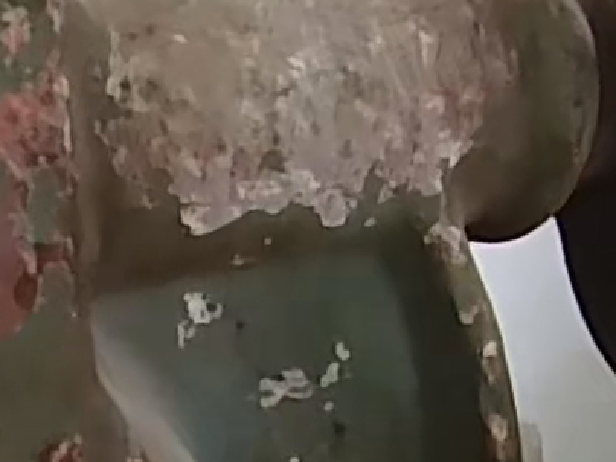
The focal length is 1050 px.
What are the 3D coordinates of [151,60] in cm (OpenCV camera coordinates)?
(-3.5, -3.9, 24.4)

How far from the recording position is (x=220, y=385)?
32.1 cm

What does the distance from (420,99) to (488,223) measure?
60 mm

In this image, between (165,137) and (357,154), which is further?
(357,154)

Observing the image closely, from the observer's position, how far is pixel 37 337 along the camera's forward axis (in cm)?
19.2

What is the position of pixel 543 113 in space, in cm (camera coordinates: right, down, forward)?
(6.8, -3.4, 30.2)

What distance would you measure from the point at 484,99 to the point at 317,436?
0.431 ft

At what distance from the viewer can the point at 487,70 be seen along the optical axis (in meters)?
0.293

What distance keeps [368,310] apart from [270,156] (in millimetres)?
100

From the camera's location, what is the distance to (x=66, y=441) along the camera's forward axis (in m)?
0.204

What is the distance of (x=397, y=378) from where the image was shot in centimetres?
36.5

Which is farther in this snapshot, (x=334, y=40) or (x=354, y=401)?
(x=354, y=401)

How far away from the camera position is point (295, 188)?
0.873ft

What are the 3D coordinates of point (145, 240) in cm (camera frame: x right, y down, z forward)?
(-3.8, 0.2, 25.3)

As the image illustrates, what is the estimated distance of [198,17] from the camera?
255 millimetres

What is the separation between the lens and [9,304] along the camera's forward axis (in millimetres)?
185

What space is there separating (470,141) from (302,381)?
3.93 inches

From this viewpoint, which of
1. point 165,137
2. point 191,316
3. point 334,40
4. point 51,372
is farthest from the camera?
point 191,316

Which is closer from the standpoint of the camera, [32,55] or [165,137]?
[32,55]

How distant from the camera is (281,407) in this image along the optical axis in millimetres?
340

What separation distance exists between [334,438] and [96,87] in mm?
170

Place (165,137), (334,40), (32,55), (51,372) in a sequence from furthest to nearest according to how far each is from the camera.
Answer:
(334,40)
(165,137)
(51,372)
(32,55)

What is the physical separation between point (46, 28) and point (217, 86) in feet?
0.272
